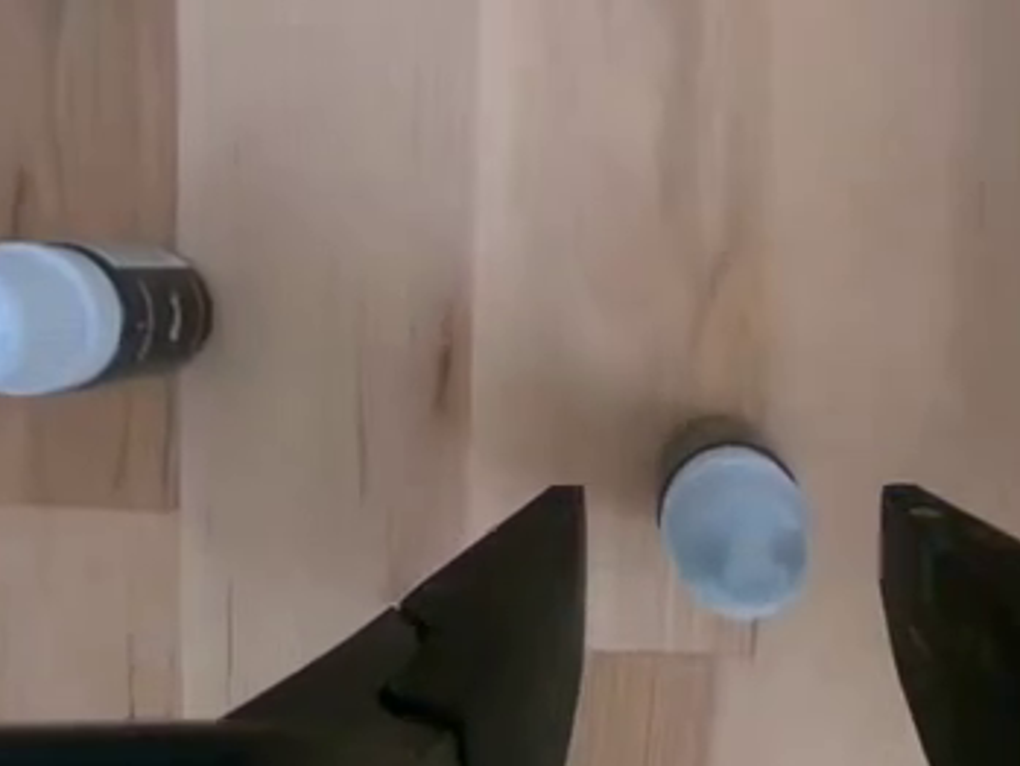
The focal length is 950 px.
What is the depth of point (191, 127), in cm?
13.7
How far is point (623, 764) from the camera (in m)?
0.144
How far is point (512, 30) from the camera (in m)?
0.136
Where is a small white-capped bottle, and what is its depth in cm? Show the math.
Pixel: (30, 317)
Edges: (37, 244), (37, 393)
Size in pixels = 393 - 244 = 149 px
Physical size ≈ 1.7 cm
Depth = focal length · physical size / size in pixels = 950 · 1.7 / 149 = 10.8 cm
